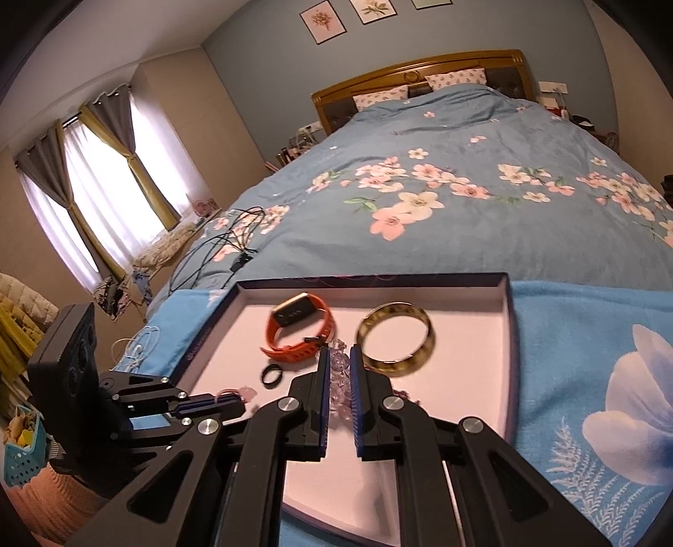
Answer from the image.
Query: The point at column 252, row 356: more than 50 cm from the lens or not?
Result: nope
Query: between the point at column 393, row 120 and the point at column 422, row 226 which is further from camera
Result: the point at column 393, row 120
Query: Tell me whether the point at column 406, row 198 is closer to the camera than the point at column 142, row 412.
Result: nope
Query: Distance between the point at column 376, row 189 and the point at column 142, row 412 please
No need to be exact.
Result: 54 cm
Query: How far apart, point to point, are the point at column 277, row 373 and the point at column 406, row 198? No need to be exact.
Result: 40 cm
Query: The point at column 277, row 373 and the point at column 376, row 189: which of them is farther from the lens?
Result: the point at column 376, row 189
